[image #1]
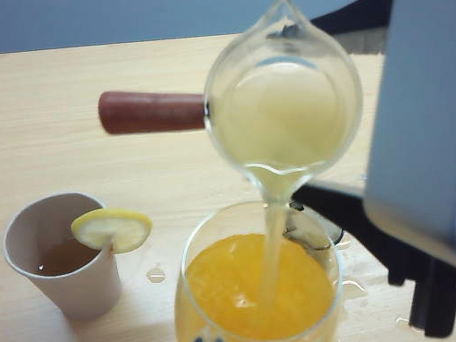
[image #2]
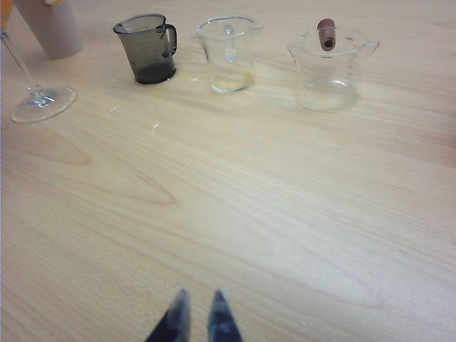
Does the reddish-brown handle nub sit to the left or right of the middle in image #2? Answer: right
